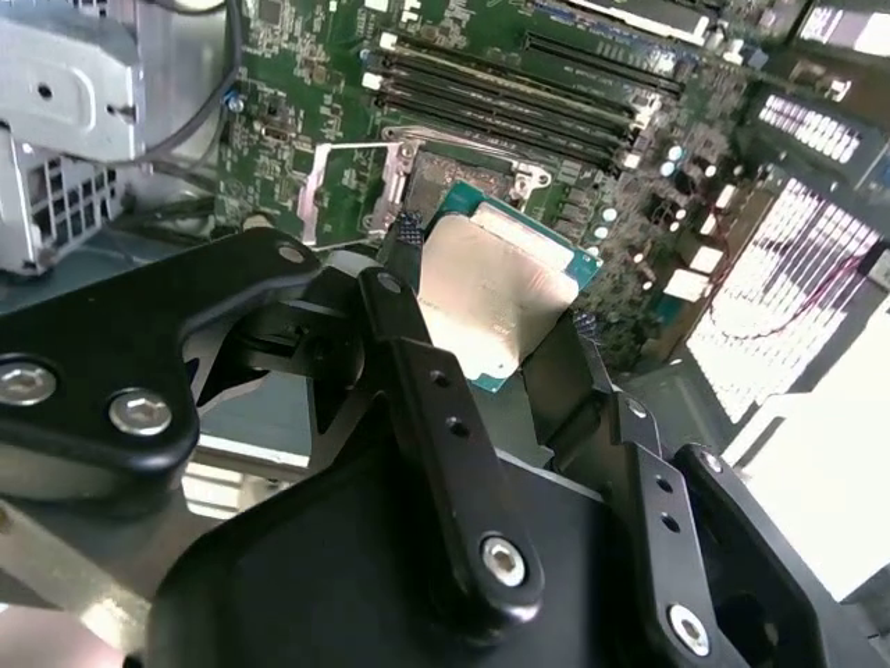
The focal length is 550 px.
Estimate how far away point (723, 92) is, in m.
0.30
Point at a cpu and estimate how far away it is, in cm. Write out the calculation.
Pixel: (494, 298)
Opposite edges: (423, 248), (549, 330)
Size in the image = √((549 − 423)² + (330 − 248)²) = 150 px
Real size ≈ 4.2 cm
Depth = focal length × real size ÷ size in the image = 550 × 4.2 ÷ 150 = 15.4 cm
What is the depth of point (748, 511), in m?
0.10
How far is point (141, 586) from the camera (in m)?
0.06
